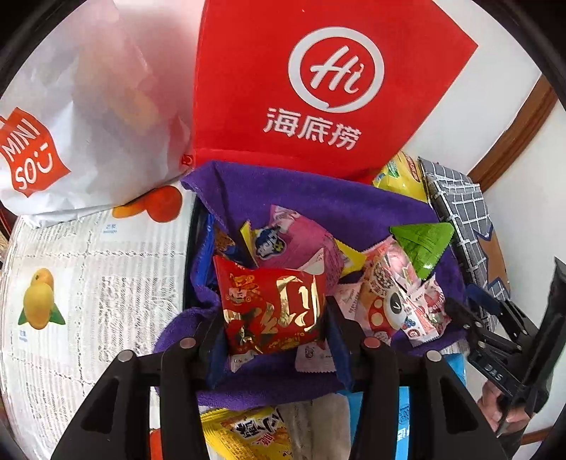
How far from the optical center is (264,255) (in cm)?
15.4

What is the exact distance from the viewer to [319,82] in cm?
13.9

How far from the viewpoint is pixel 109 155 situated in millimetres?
125

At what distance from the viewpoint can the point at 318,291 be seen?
0.107 meters

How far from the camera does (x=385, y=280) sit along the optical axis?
5.98 inches

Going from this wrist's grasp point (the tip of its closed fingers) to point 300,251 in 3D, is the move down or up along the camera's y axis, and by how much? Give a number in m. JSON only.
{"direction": "up", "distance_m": 0.031}

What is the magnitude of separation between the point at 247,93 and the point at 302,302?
0.162m

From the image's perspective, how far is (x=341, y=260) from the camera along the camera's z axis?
0.533ft

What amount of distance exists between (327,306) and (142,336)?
0.475 feet

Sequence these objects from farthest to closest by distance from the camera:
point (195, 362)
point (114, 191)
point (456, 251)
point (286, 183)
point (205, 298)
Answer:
1. point (456, 251)
2. point (286, 183)
3. point (114, 191)
4. point (205, 298)
5. point (195, 362)

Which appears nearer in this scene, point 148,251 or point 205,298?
point 205,298

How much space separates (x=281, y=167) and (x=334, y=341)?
7.31 inches

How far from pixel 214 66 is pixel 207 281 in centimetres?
15.8

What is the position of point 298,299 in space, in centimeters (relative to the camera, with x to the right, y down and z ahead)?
(0.9, 2.6, 10.2)

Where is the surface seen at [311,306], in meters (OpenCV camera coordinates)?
(0.016, 0.030, 0.103)

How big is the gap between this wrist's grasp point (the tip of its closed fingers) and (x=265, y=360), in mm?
60

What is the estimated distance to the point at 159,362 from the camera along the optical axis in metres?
0.067

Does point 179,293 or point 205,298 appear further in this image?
point 179,293

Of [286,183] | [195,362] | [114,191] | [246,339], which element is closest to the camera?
[195,362]

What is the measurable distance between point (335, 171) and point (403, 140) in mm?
90

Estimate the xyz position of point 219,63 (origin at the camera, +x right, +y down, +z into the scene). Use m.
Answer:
(-0.044, -0.136, 0.115)

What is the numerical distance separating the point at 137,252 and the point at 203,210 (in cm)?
7.5

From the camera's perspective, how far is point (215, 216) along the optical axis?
7.21 inches

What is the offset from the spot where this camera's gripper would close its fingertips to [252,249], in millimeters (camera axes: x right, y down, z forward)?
(-20, -32, 32)

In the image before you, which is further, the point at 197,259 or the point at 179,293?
the point at 179,293

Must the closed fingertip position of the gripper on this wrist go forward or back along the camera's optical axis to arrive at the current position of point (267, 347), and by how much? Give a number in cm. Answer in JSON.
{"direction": "back", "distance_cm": 3.6}

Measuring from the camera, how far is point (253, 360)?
15.1 centimetres
